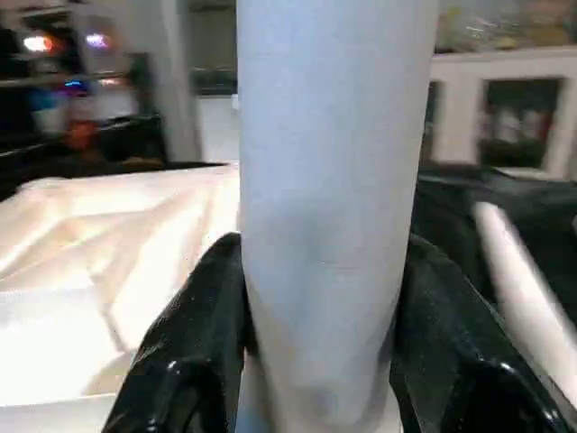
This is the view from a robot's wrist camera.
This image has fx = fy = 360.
the leg near (329,135) z distance from camera: 68 mm
lens-to-pixel (41,350) distance: 245 mm
pixel (322,416) z-depth: 90 mm
pixel (298,68) z distance from camera: 65 mm
